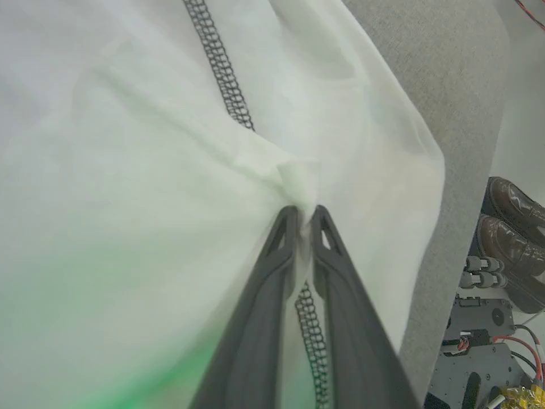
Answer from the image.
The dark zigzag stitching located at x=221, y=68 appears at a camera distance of 12.7 cm.
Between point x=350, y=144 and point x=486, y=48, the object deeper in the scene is point x=486, y=48.
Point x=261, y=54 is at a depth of 13.2 cm.
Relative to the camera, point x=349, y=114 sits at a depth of 14.0 cm.
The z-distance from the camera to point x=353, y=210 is 13.3 cm.
